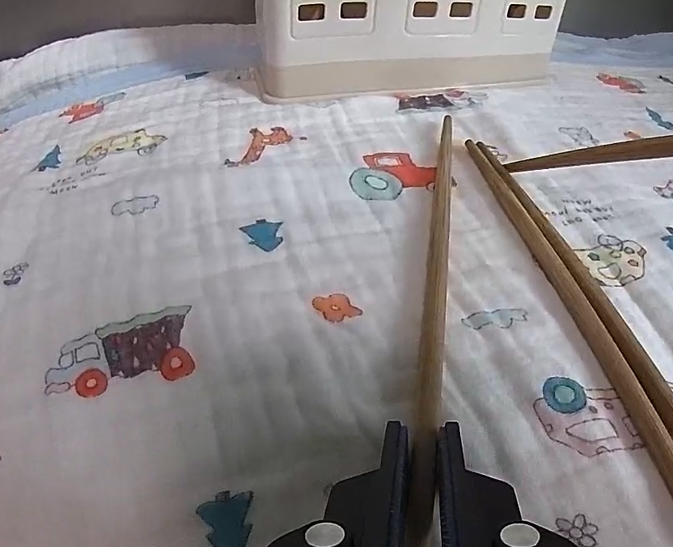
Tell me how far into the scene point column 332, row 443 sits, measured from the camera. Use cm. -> Estimated at 12.6cm.
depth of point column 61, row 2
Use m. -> Roughly 0.288m.
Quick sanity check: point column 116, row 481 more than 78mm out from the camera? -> Yes
